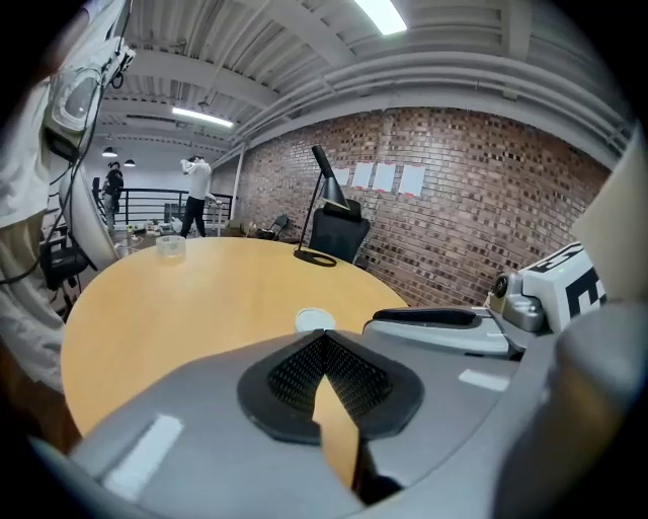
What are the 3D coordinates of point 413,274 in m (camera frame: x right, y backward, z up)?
(0.890, -1.369, -0.164)

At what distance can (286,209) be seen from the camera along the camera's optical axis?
259.4 cm

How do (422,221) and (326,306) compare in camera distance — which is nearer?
(326,306)

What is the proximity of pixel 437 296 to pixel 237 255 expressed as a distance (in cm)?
162.1

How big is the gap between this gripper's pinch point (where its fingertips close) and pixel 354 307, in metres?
0.34

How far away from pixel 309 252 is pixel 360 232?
2.203 feet

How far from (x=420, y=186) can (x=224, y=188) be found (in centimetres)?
553.6

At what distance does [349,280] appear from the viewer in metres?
0.61

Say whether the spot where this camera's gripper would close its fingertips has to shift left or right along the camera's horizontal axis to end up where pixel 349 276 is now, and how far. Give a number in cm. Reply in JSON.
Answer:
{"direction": "right", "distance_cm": 10.8}

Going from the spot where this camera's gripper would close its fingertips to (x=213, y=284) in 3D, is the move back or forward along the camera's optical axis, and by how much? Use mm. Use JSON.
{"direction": "forward", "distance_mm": 251}

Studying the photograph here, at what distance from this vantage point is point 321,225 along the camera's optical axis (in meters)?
1.39

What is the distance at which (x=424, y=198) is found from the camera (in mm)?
1244

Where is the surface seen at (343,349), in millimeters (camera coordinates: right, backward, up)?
(12, -83, -55)

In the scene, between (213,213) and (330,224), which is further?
(213,213)

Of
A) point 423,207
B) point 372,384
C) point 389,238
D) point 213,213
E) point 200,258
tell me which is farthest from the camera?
point 213,213

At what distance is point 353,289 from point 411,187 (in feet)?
4.44

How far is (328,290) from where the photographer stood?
489 millimetres

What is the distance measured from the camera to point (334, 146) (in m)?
1.85

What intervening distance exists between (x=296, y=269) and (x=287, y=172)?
2.57m

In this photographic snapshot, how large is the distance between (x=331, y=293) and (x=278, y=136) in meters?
3.63

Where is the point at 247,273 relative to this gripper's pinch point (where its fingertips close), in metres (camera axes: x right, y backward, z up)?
(-0.256, -0.361, 0.002)

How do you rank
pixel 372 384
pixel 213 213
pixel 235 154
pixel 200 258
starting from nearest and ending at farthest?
pixel 372 384 < pixel 200 258 < pixel 213 213 < pixel 235 154

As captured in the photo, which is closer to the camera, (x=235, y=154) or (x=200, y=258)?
(x=200, y=258)

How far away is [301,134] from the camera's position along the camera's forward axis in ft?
7.43

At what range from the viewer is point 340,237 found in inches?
52.80

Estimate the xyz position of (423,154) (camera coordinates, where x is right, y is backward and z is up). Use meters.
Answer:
(0.998, -1.182, 1.022)

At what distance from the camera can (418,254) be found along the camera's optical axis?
1.33 meters
